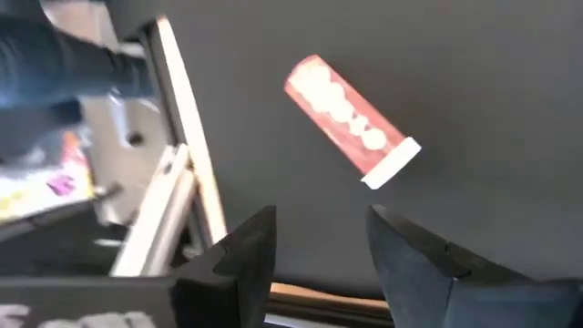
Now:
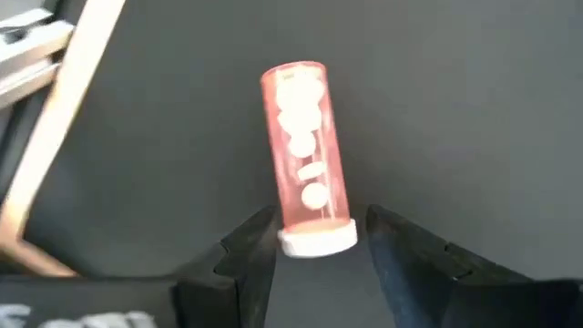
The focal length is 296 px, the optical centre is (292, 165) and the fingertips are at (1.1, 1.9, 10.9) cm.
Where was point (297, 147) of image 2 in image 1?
[340, 115]
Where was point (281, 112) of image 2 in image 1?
[311, 102]
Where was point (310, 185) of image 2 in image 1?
[365, 134]
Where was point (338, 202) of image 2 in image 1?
[389, 134]
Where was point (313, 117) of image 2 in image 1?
[335, 90]
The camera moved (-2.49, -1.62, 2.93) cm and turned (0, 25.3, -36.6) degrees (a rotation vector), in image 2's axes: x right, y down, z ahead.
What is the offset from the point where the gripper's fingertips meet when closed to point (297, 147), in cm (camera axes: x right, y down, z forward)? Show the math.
In image 1: (340, 115)
Lens distortion: small
With the camera's turn undone = (340, 115) rotated by (0, -25.3, 36.6) degrees = (237, 112)
Parallax in x = 237 - 297 = -60 px
Pixels from centre = 237 - 292 = -55 px
Depth = (focal length · move right - pixels from centre · move ahead) / parallax = (296 · (-2.49) - (-55) · 2.93) / (-60) = (-737.04 - (-161.15)) / (-60) = -575.89 / (-60) = 9.6 cm
Right of the camera = (x - centre x) · depth / focal length = (297 - 292) · 9.6 / 296 = 0.2 cm
Down from the camera = (y - centre y) · depth / focal length = (147 - 165) · 9.6 / 296 = -0.6 cm
Offset = (right, down, depth) - fingertips = (0.2, -0.6, 9.6) - (1.1, 1.9, 10.9) = (-0.9, -2.5, -1.3) cm
Is that point where the fingertips would close? no
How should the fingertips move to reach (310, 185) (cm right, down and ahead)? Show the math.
In image 1: (365, 134)
Lens distortion: small
With the camera's turn undone = (365, 134) rotated by (0, -25.3, 36.6) degrees = (245, 143)
Parallax in x = 245 - 310 = -65 px
Pixels from centre = 245 - 292 = -47 px
Depth = (focal length · move right - pixels from centre · move ahead) / parallax = (296 · (-2.49) - (-47) · 2.93) / (-65) = (-737.04 - (-137.71)) / (-65) = -599.33 / (-65) = 9.2 cm
Right of the camera = (x - centre x) · depth / focal length = (310 - 292) · 9.2 / 296 = 0.6 cm
Down from the camera = (y - centre y) · depth / focal length = (185 - 165) · 9.2 / 296 = 0.6 cm
Offset = (right, down, depth) - fingertips = (0.6, 0.6, 9.2) - (1.1, 1.9, 10.9) = (-0.5, -1.3, -1.7) cm
Is that point where the fingertips would close? maybe
